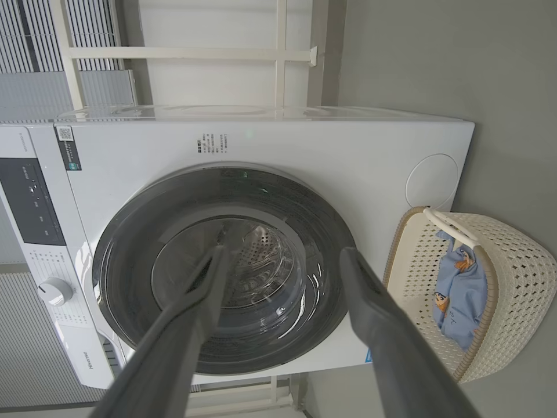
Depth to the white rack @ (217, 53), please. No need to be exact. Seen from the camera, the white rack @ (217, 53) lies at a depth of 1.04 m.
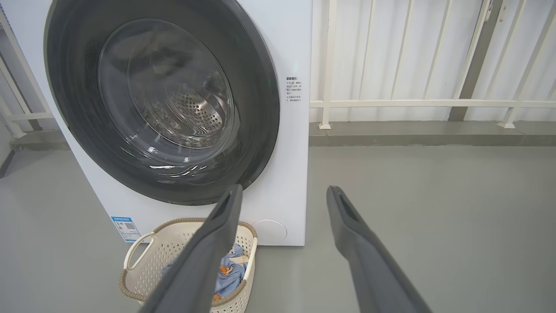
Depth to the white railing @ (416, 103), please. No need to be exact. Seen from the camera, the white railing @ (416, 103) lies at a depth of 1.21 m.
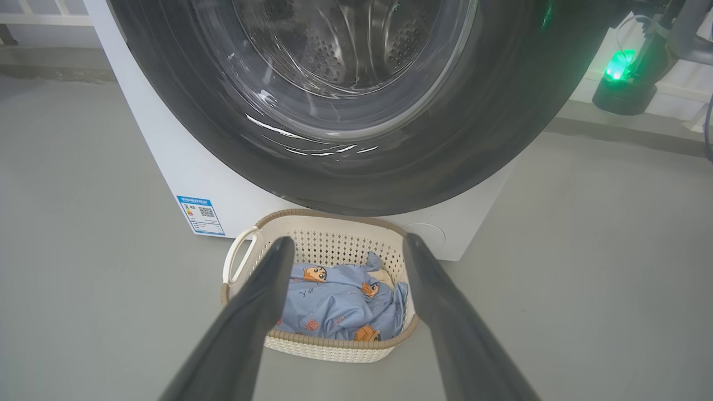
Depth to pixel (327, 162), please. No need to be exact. Seen from the camera, pixel (327, 162) lies at a depth of 0.39 m.
